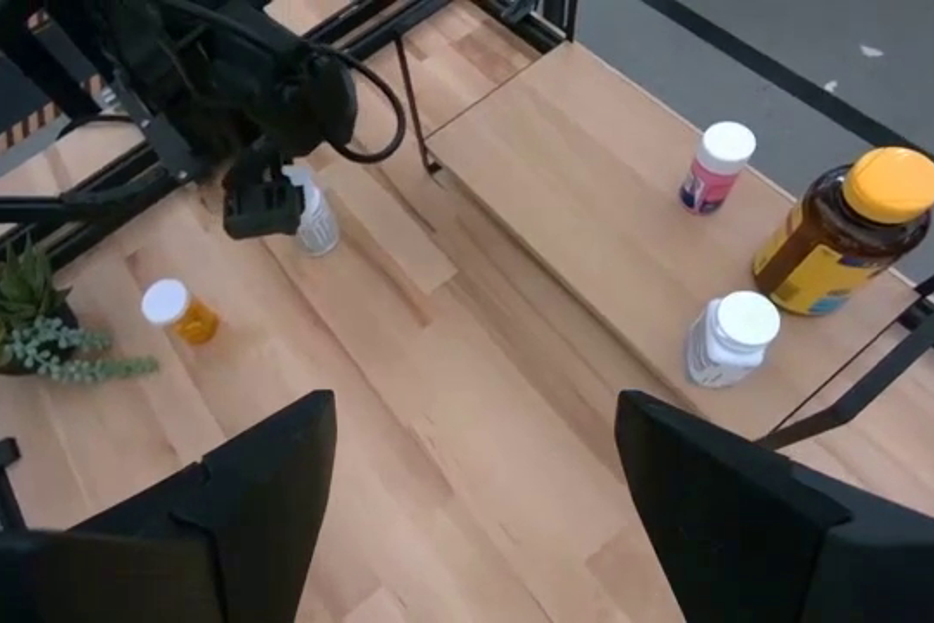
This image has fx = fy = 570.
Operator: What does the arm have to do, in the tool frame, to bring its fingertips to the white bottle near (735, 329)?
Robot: right 19.0 cm / down 8.3 cm / forward 24.5 cm
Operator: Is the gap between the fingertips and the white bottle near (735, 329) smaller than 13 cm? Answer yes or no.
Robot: no
